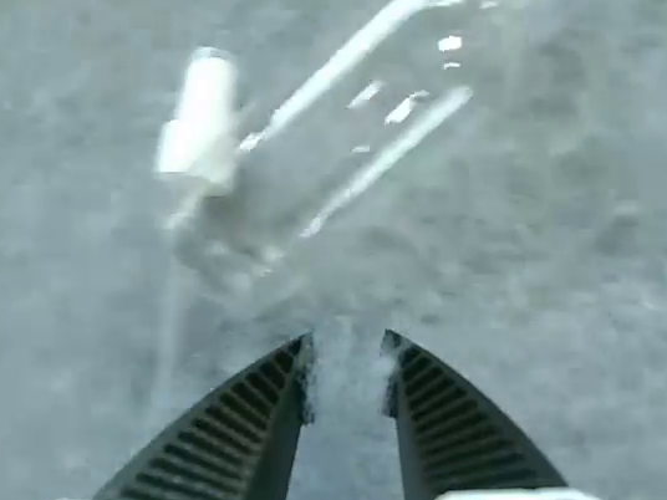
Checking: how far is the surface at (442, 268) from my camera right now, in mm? 146
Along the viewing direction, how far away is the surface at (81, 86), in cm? 20.9
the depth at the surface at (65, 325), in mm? 198
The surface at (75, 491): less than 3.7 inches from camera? No.
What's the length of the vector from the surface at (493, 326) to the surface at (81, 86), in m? 0.170
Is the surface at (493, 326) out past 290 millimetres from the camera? No.
